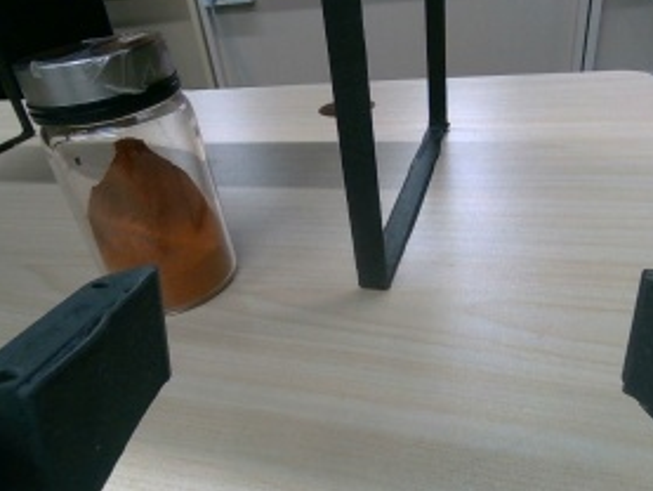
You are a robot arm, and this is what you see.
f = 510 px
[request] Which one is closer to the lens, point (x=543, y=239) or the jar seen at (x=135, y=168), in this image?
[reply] jar seen at (x=135, y=168)
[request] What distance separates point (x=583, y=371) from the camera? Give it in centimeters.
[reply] 14.7
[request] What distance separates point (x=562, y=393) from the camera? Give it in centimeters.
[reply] 14.2
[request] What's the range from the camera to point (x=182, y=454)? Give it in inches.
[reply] 5.5
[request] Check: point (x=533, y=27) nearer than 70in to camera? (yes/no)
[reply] Yes.
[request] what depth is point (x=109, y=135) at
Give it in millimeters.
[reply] 157
